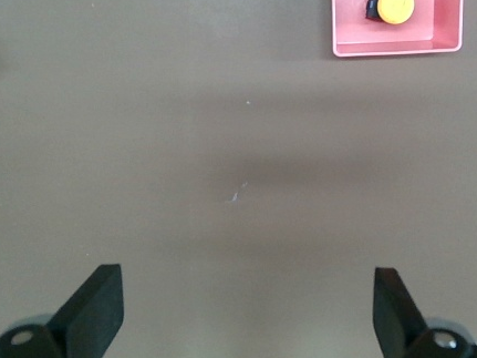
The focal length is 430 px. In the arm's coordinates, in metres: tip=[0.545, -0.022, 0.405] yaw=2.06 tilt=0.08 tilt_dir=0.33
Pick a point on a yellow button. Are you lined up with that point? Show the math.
Yellow button: pixel (396, 3)
Where the gripper would land: (273, 106)
Error right in the image ≈ 0.135 m
Error up in the image ≈ 0.123 m
Image right, in the arm's axes = (cos(yaw), sin(yaw)) = (cos(2.06), sin(2.06)) = (-0.470, 0.883)
Image up, in the arm's axes = (-sin(yaw), cos(yaw)) = (-0.883, -0.470)
Move = error right × image right + error up × image up = 0.135 × (-0.470, 0.883) + 0.123 × (-0.883, -0.470) = (-0.172, 0.061) m
Target = tip + move = (0.545, -0.022) + (-0.172, 0.061) = (0.373, 0.039) m
Length of the move = √((-0.172)² + 0.061²) = 0.182 m
Lined up (within 0.02 m)? 0.182 ≥ 0.02, so no
